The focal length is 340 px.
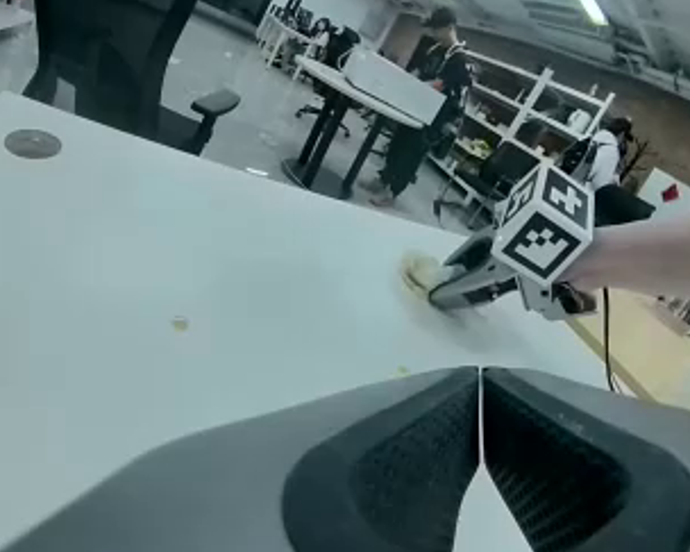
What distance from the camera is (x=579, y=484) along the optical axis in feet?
0.201

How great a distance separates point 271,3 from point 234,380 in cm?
671.2

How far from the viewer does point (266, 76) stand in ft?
15.243

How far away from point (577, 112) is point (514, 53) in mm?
1912

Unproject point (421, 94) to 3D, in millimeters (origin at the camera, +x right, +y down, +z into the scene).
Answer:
(447, -1204, 2049)

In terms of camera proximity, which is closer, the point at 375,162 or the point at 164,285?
the point at 164,285

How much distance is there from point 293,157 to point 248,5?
4468 millimetres

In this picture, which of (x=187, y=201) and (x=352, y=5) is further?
(x=352, y=5)

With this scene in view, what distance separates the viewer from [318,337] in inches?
11.61

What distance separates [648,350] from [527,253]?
0.571 metres

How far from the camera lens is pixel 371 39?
16.700ft

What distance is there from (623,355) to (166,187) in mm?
718

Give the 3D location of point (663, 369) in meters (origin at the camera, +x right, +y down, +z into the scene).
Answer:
(0.598, 0.225, 0.490)

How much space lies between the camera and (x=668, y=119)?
225.0cm

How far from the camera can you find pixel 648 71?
2.236 m

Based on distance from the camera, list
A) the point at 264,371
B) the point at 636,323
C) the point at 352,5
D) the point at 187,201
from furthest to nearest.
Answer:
the point at 352,5 → the point at 636,323 → the point at 187,201 → the point at 264,371

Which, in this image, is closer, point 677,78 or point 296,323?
point 296,323

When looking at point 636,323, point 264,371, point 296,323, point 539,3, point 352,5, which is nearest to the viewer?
point 264,371

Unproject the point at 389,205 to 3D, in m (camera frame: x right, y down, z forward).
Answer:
(0.344, -0.570, 2.787)

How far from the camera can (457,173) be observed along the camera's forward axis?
11.825 ft

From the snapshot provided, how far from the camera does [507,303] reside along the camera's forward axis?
48.1 cm

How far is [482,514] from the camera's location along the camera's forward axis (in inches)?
8.09

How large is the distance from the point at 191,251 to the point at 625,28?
4.335 m
